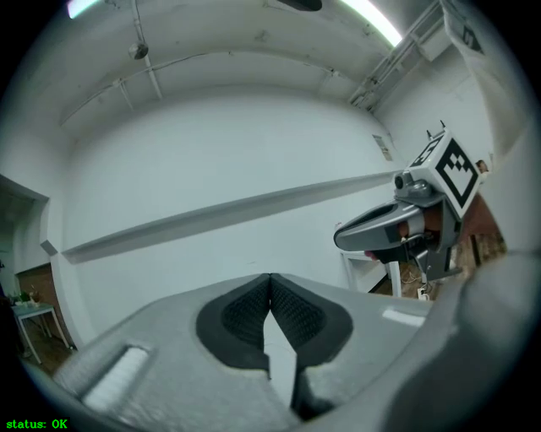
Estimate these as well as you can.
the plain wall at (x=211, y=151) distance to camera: 98.5 cm
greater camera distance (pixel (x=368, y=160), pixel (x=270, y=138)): pixel (x=368, y=160)
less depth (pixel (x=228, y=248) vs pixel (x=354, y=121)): pixel (x=228, y=248)
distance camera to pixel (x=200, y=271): 90.5 cm
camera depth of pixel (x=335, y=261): 116.7 cm
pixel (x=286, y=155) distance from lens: 114.0 cm
